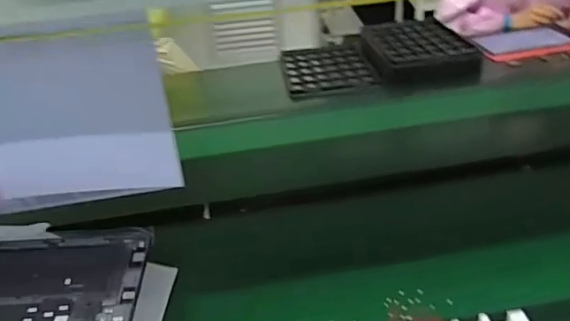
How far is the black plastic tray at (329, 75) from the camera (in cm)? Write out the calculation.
Edge pixels: (282, 77), (370, 64)
True size ~ 23.9 cm
Size in the image = sqrt((370 - 282)**2 + (77 - 64)**2) = 89 px
Focal length ~ 500 px
Depth = focal length * true size / size in the image = 500 * 23.9 / 89 = 134.3 cm
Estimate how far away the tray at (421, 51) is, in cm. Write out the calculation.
Edge pixels: (367, 60), (480, 50)
True size ~ 30.2 cm
Size in the image = sqrt((480 - 367)**2 + (60 - 50)**2) = 113 px
Depth = focal length * true size / size in the image = 500 * 30.2 / 113 = 133.6 cm
